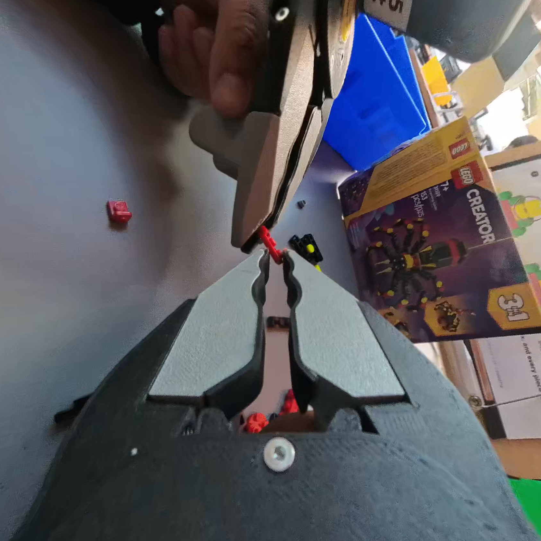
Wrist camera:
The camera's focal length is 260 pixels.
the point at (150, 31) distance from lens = 6.8 inches
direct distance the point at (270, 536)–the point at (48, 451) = 4.0 inches
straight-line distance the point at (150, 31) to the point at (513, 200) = 15.0 inches
